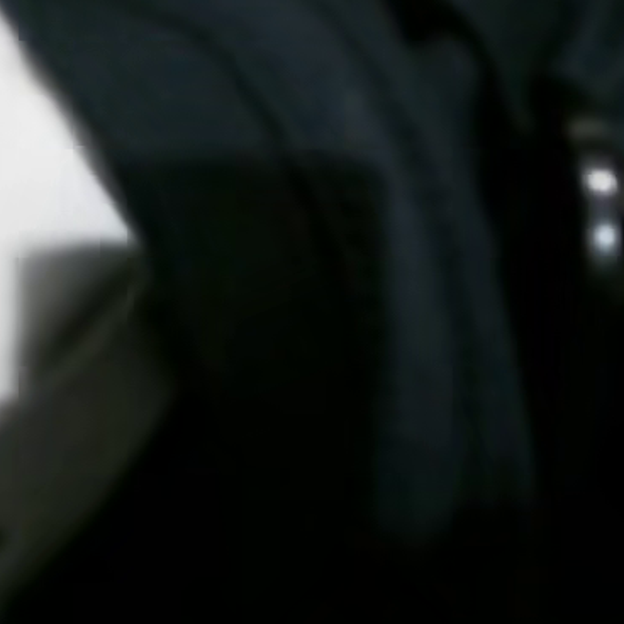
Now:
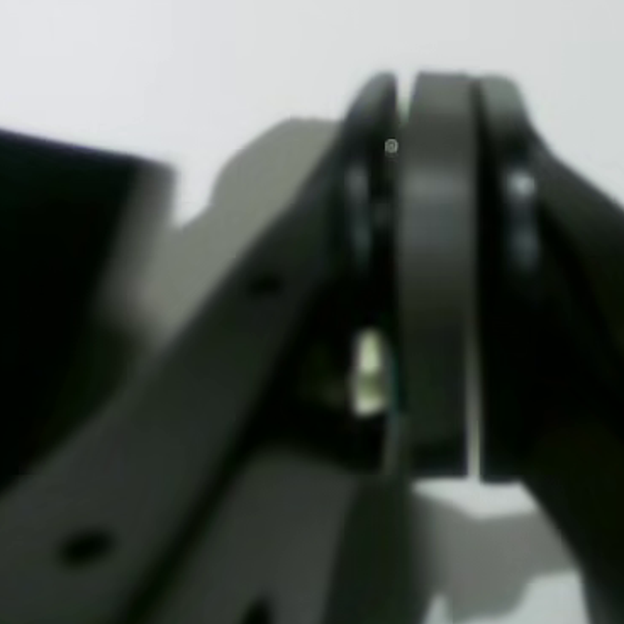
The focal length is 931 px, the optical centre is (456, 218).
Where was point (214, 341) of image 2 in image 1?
on the gripper
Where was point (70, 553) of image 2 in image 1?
on the gripper
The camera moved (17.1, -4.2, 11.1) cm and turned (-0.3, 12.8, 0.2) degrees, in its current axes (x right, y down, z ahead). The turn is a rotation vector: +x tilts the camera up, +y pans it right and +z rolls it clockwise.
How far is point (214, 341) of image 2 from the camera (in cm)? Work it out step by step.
Match in image 1: it moves with the camera, so can't triangulate
Estimated depth ≈ 7.6 cm
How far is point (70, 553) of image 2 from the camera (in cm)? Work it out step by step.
Match in image 1: it moves with the camera, so can't triangulate
Estimated depth ≈ 5.7 cm
